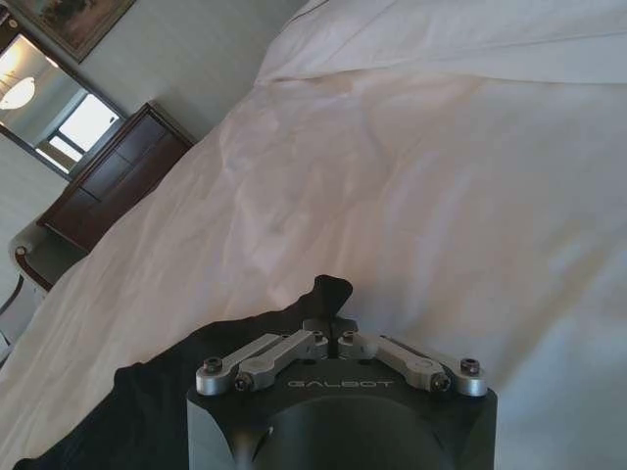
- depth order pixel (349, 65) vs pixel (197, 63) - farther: pixel (197, 63)
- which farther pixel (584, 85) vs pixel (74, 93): pixel (74, 93)
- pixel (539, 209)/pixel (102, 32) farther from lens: pixel (102, 32)
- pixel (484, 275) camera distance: 19.1 centimeters
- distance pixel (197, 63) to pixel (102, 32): 67.3 centimeters
